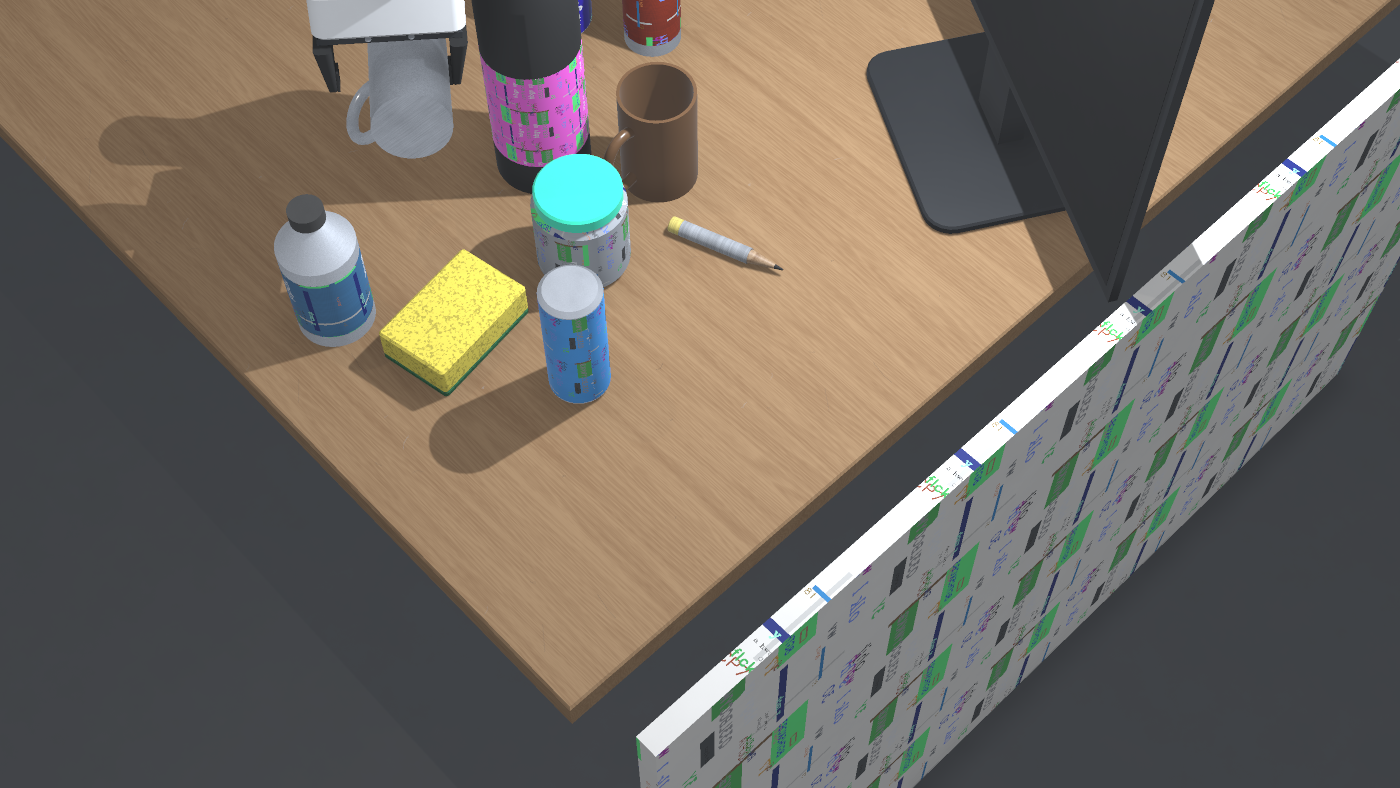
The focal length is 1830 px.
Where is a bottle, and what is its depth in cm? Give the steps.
Pixel: (324, 273)
Opposite edges: (284, 281), (362, 258)
Size in the image = √((362 − 284)² + (281 − 258)²) = 81 px
Actual size ≈ 6.6 cm
Depth = focal length × actual size ÷ size in the image = 1830 × 6.6 ÷ 81 = 149.1 cm
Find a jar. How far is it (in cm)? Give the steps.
Pixel: (581, 216)
Opposite edges: (533, 224), (628, 217)
Size in the image = √((628 − 533)² + (224 − 217)²) = 95 px
Actual size ≈ 8.0 cm
Depth = focal length × actual size ÷ size in the image = 1830 × 8.0 ÷ 95 = 154.1 cm
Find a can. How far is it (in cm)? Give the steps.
Pixel: (574, 333)
Opposite edges: (543, 337), (606, 331)
Size in the image = √((606 − 543)² + (337 − 331)²) = 63 px
Actual size ≈ 5.0 cm
Depth = focal length × actual size ÷ size in the image = 1830 × 5.0 ÷ 63 = 145.2 cm
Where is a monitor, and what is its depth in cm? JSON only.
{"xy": [1071, 103], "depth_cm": 145.2}
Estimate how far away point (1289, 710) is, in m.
2.040
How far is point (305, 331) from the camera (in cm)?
157.9
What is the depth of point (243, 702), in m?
2.053
